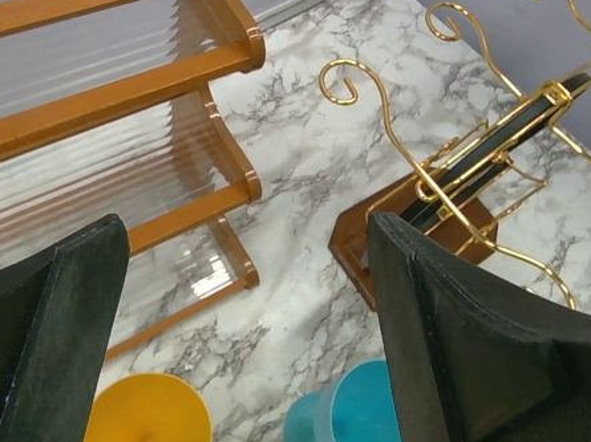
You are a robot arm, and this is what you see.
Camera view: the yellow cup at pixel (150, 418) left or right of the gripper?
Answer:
left
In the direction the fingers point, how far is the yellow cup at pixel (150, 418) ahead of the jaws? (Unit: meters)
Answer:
0.023
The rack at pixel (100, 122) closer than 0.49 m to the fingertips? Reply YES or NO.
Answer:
YES
